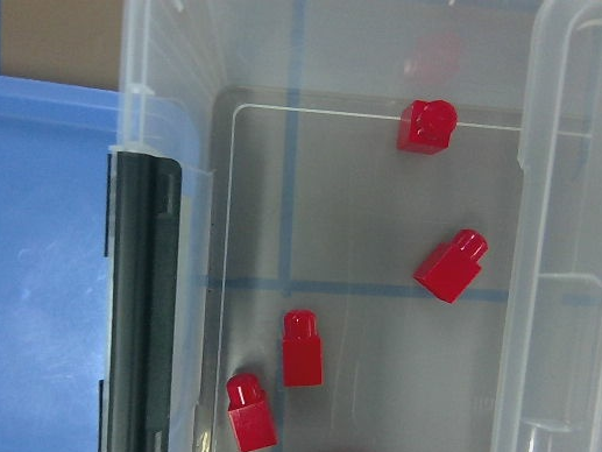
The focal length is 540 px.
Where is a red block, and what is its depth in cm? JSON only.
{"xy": [451, 267], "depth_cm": 41.1}
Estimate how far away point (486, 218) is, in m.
0.44
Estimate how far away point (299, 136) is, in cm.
43.2
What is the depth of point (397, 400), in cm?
45.6
